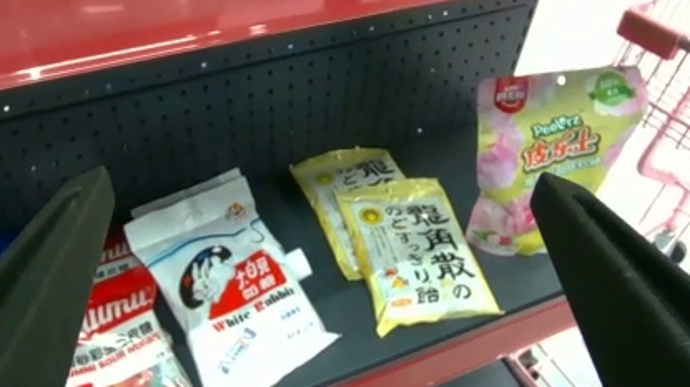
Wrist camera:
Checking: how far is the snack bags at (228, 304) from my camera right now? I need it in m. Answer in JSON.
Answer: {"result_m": 0.510}
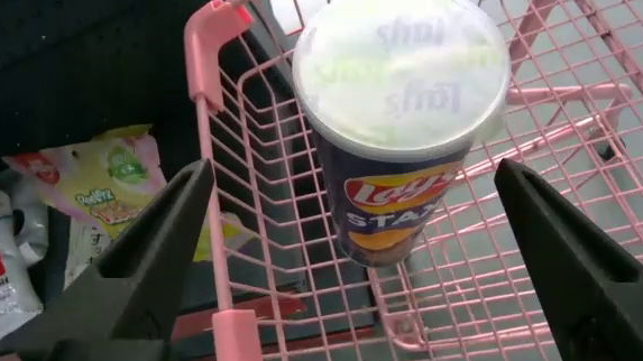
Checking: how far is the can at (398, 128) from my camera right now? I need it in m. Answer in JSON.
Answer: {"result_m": 0.109}
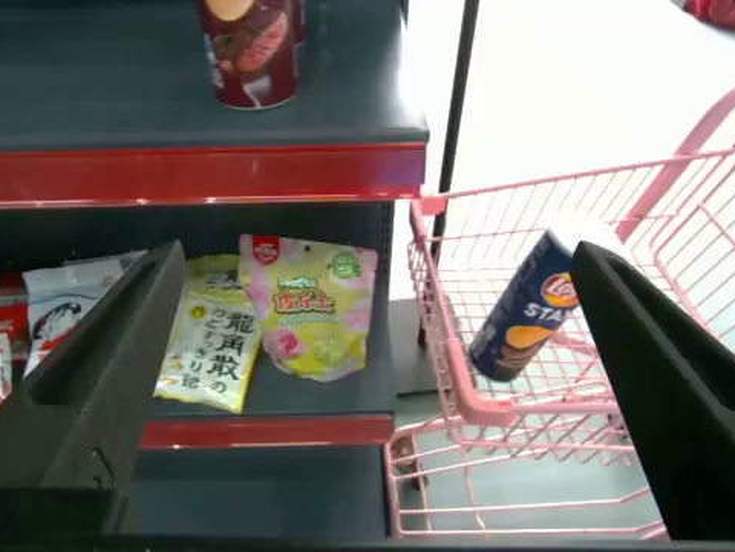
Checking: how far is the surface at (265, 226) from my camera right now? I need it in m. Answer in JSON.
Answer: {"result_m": 0.786}
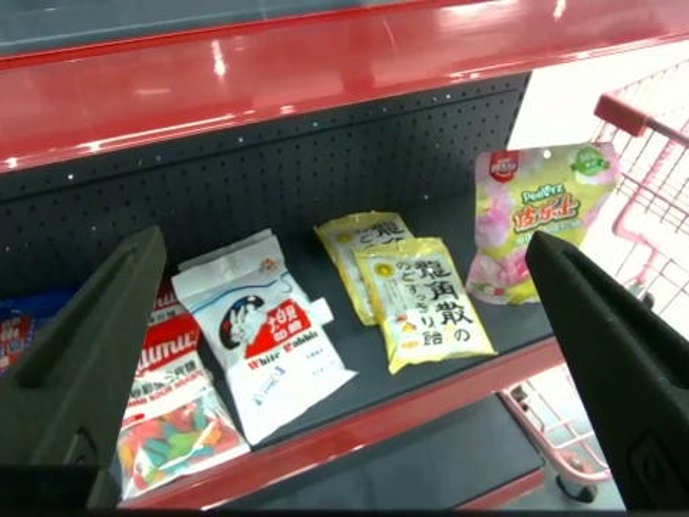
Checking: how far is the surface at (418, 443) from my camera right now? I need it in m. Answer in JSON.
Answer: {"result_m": 0.881}
